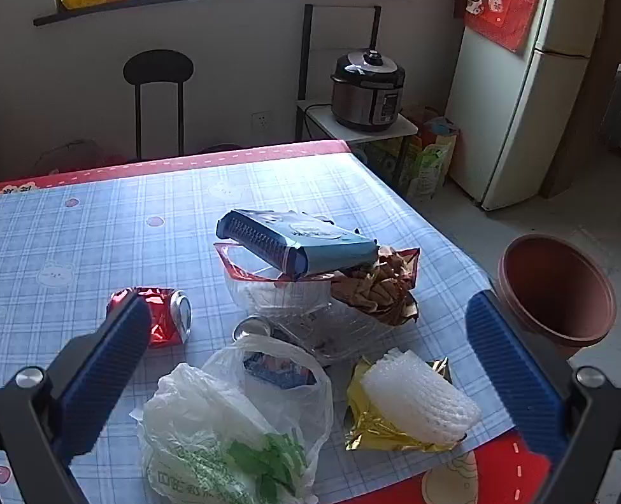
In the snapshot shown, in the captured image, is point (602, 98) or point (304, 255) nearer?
point (304, 255)

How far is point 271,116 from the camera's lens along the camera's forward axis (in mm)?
1667

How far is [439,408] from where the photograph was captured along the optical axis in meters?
0.35

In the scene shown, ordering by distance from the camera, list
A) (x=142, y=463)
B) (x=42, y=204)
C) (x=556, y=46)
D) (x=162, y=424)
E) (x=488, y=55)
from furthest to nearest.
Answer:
(x=488, y=55) → (x=556, y=46) → (x=42, y=204) → (x=142, y=463) → (x=162, y=424)

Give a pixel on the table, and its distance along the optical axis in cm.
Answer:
[24, 251], 52.6 cm

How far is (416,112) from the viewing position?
6.361 ft

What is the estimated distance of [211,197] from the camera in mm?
663

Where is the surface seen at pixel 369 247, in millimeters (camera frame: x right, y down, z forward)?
(66, -5, 444)

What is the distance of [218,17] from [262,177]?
3.042 ft

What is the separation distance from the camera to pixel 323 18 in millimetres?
1415

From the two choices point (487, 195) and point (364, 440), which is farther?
point (487, 195)

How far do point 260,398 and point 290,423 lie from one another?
4.7 centimetres

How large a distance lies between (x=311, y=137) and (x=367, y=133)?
316 millimetres

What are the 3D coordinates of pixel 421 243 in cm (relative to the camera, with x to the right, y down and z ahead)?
(17.0, -1.0, 58.8)

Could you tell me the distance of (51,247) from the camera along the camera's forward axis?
1.777 ft

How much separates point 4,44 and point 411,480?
5.238 ft

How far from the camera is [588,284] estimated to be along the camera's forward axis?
654mm

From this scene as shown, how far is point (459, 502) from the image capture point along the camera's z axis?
1.118ft
